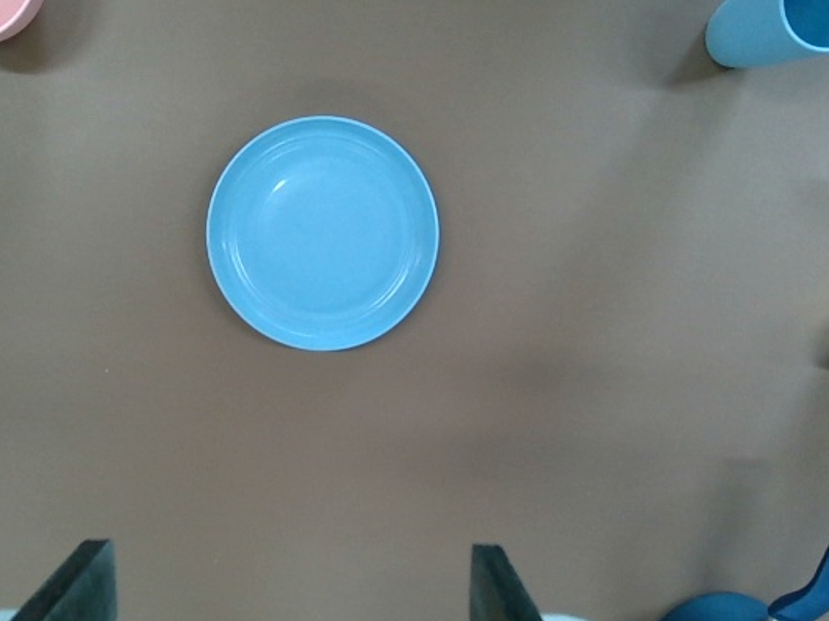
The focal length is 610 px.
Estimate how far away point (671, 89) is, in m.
0.520
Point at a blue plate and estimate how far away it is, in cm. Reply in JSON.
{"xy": [322, 226], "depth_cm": 53.3}
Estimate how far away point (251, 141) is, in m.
0.508
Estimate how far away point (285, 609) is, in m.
0.618
